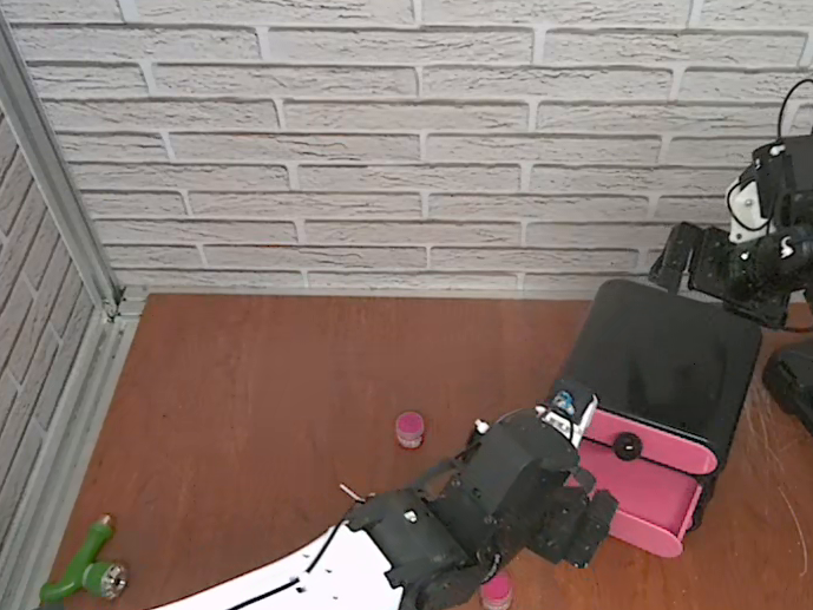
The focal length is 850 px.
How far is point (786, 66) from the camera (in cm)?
99.7
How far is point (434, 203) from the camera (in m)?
1.147
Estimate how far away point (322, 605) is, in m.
0.509
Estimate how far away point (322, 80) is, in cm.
101.6
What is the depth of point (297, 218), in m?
1.180
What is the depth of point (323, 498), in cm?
102.1
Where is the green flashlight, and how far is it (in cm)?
(87, 574), 92.4 cm
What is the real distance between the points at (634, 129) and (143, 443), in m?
0.734
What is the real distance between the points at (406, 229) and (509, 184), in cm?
15.4
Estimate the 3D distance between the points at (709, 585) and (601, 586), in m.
0.122
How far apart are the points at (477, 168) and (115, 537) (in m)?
0.630
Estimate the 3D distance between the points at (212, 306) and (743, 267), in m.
0.766
